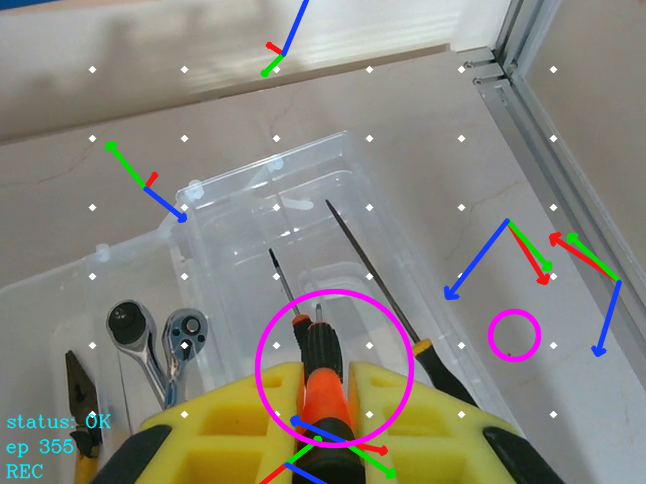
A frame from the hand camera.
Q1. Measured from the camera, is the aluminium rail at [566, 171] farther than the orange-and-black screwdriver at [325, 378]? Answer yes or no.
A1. yes

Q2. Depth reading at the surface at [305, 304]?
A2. 350mm

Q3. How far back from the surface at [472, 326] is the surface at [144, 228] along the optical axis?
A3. 66mm

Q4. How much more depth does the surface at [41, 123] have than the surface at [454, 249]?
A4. 110mm

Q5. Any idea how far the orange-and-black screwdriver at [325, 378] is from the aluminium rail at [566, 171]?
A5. 424mm

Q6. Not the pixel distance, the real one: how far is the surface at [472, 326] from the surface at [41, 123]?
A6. 532mm

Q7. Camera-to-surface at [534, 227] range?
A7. 369mm

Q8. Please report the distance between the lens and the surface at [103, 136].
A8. 460mm

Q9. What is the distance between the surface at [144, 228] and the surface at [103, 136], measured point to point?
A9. 147mm

